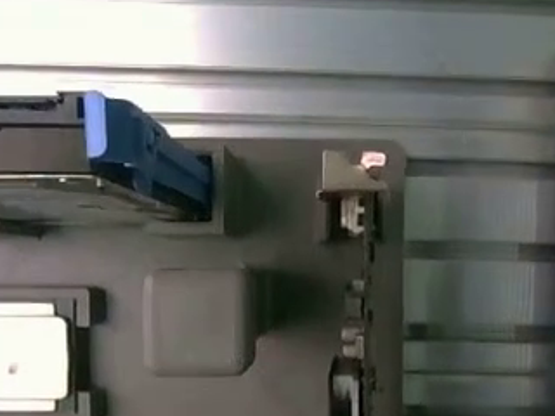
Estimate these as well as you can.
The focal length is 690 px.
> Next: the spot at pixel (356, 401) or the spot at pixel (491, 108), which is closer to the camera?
spot at pixel (356, 401)
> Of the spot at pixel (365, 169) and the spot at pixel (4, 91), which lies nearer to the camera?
spot at pixel (365, 169)
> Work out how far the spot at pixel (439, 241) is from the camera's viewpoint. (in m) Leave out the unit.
0.325
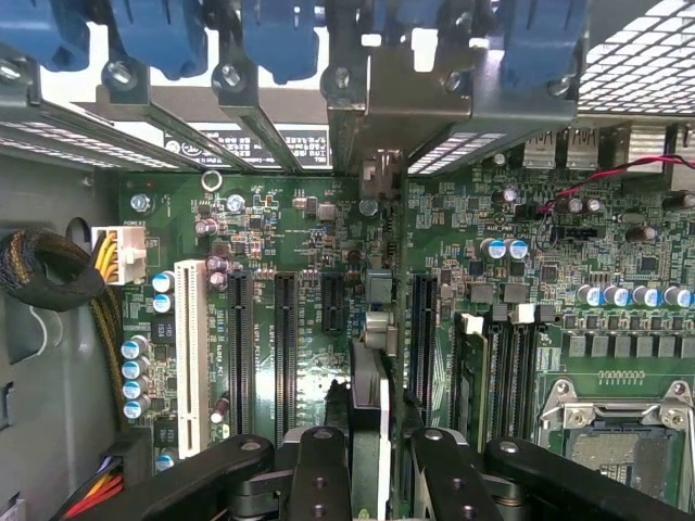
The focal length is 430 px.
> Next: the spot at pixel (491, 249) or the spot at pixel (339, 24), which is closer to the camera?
spot at pixel (339, 24)
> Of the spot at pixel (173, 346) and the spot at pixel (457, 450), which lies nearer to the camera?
spot at pixel (457, 450)
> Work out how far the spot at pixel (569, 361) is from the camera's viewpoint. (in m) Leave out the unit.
0.198
